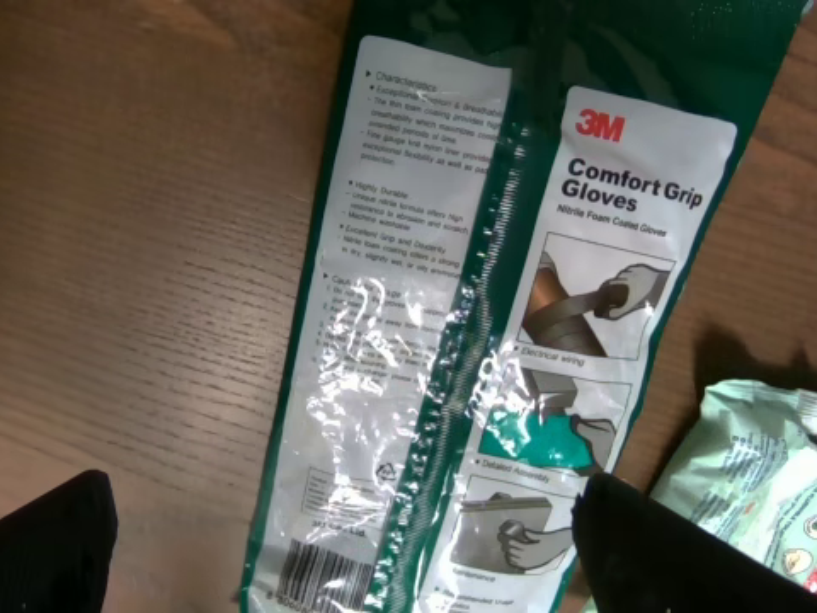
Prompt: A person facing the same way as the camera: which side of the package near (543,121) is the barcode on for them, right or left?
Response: left

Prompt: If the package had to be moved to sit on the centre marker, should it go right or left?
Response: left

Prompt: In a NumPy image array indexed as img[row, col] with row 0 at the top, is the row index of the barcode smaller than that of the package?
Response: no

